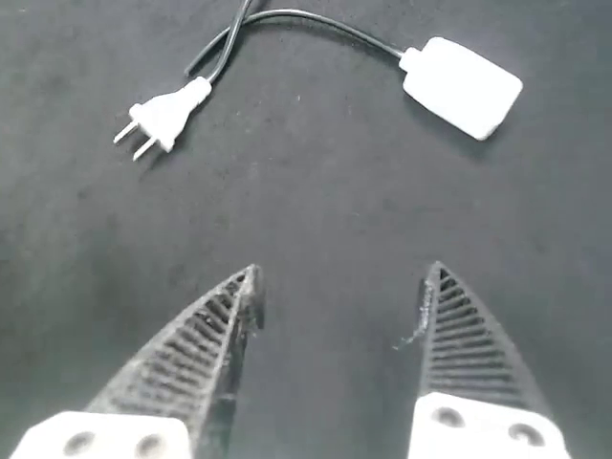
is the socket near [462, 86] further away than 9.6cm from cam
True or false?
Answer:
true
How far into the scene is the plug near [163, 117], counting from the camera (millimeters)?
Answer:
Roughly 213mm from the viewpoint.
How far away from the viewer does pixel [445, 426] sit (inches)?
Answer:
3.0in from the camera.
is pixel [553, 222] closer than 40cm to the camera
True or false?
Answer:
true
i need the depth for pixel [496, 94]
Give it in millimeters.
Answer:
Pixel [496, 94] sits about 217mm away.
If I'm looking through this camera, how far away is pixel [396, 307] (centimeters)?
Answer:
Estimated at 20.7cm.
